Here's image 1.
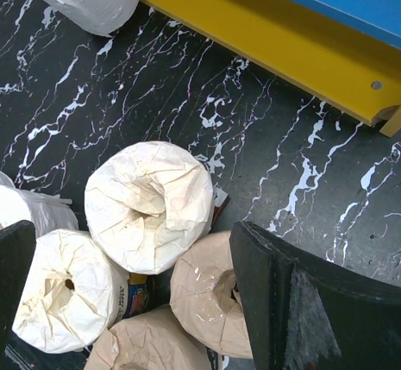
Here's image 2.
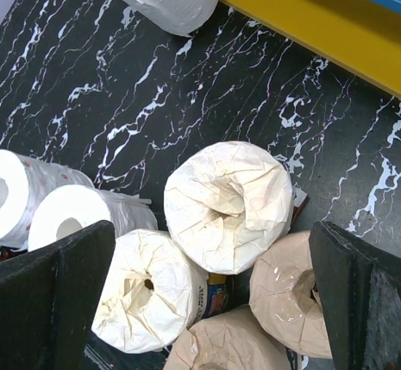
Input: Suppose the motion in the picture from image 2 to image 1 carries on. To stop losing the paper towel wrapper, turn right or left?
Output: Left.
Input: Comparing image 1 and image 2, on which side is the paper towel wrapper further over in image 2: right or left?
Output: Right.
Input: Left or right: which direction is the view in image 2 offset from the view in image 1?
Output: Left.
